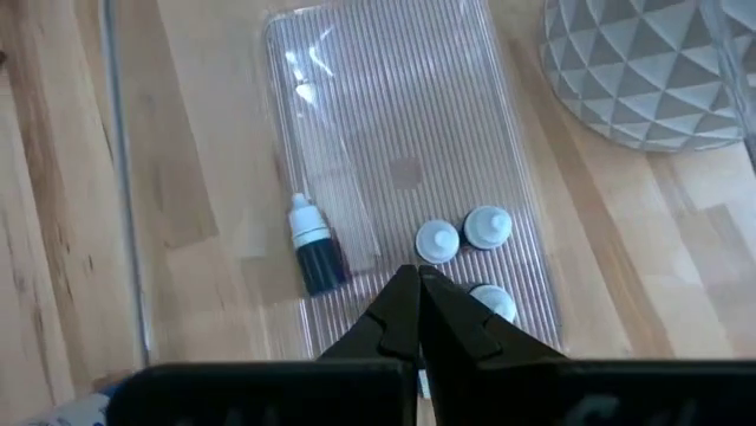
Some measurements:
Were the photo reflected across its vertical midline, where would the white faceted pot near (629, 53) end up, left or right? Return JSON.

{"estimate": "left"}

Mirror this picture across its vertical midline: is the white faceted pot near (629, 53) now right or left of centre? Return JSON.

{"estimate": "left"}

